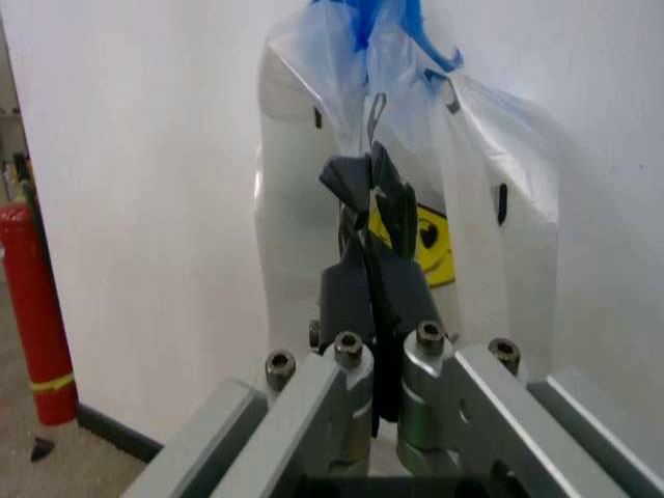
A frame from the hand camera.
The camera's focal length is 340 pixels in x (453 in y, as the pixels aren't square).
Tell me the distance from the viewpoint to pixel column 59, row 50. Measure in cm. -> 61.4 cm
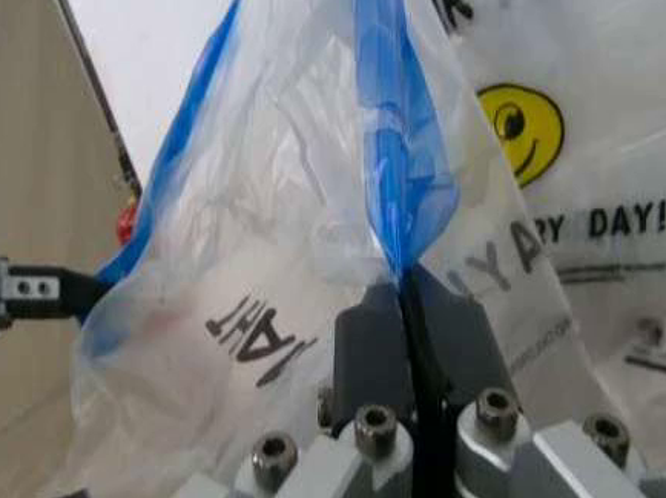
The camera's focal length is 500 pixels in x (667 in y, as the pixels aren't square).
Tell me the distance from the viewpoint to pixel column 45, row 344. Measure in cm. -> 212.3 cm
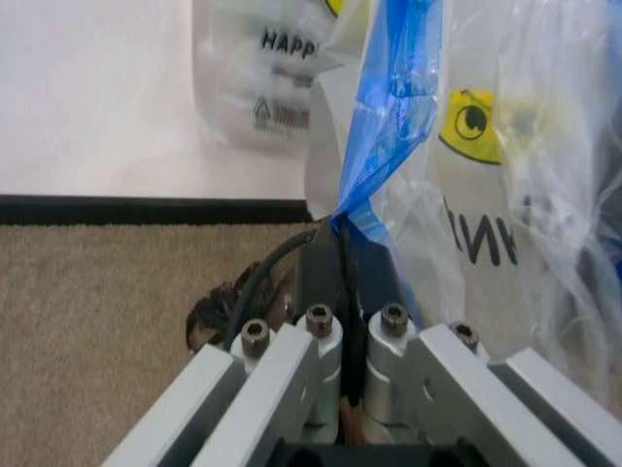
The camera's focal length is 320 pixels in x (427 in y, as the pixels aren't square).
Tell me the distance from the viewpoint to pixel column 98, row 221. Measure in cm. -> 50.9 cm
